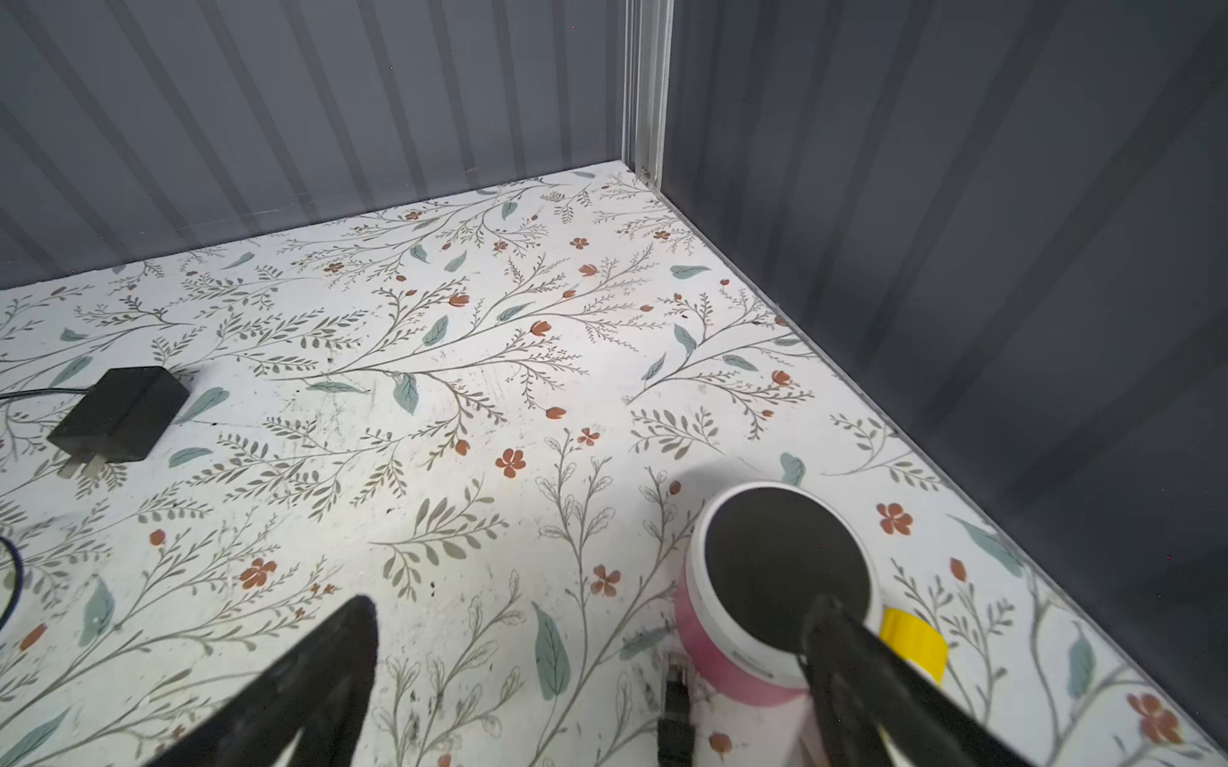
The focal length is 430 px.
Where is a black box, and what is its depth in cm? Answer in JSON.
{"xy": [117, 422], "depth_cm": 23.7}
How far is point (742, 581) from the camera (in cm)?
14.3
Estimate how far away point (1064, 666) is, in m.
0.169
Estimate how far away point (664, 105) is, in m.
0.465
